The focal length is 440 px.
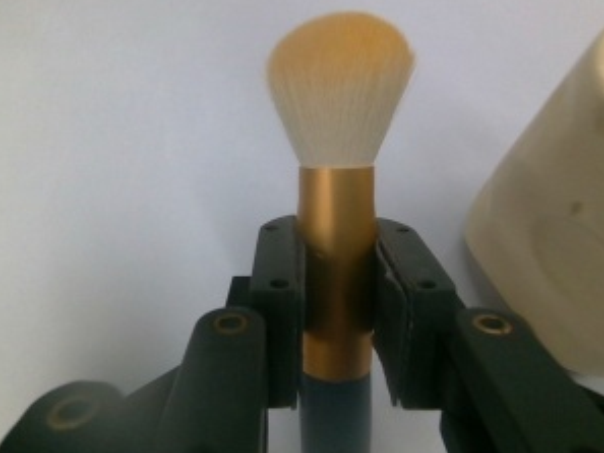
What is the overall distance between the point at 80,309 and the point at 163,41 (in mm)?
153

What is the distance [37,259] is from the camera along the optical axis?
204 mm

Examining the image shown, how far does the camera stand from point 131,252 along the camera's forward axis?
0.202 metres

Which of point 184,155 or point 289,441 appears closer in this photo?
point 289,441

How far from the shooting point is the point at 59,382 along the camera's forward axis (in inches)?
7.20

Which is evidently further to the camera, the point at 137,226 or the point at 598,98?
the point at 137,226

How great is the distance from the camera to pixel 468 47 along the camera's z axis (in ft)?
0.762

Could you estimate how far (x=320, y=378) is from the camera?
87mm

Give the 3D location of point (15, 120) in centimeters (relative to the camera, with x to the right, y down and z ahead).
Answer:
(-15.5, -5.7, 23.4)

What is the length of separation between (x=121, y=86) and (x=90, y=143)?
3.7 cm

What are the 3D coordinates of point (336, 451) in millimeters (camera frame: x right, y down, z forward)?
(7, 44, 87)

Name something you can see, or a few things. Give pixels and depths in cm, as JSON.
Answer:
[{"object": "makeup brush", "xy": [340, 137], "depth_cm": 7.1}]

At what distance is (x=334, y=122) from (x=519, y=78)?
0.194m

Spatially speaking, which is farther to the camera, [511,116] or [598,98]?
[511,116]

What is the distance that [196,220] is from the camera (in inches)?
8.11

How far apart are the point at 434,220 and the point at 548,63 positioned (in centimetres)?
10.7

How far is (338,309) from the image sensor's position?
0.082 metres

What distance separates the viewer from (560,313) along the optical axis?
146mm
